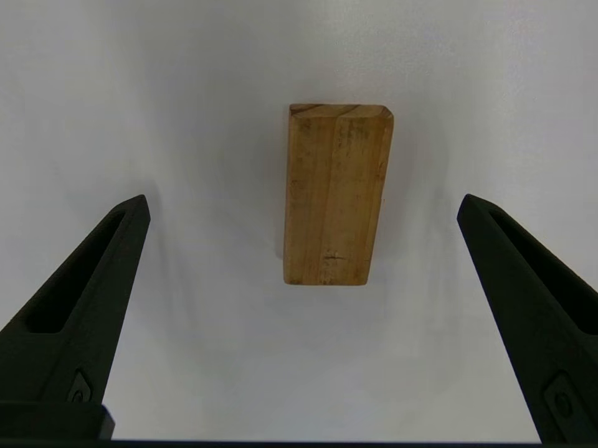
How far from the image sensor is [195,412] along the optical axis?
8.57 inches

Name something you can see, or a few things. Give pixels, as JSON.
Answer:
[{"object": "rectangular block", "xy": [336, 193]}]

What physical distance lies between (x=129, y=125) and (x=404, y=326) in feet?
0.504

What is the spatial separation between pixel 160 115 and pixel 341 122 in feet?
0.216

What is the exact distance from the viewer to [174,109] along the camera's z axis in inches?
5.57

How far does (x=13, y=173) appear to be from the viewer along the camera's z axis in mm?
146

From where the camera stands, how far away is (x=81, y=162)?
0.147 meters

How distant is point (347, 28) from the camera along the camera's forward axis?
135 millimetres

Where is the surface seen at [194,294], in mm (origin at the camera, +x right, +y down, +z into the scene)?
(-48, 32, 180)

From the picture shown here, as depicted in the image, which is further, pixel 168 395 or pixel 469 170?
pixel 168 395

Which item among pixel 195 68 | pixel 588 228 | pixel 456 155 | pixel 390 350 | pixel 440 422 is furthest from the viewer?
pixel 440 422

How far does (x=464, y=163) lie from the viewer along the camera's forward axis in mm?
163

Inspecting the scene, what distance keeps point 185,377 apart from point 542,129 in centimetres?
19.5

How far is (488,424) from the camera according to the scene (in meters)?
0.250

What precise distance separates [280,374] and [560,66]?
17.9 centimetres

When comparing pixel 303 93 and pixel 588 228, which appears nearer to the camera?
pixel 303 93

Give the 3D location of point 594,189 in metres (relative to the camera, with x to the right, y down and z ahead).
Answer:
(0.120, -0.014, 0.174)

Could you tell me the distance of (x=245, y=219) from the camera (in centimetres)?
16.4
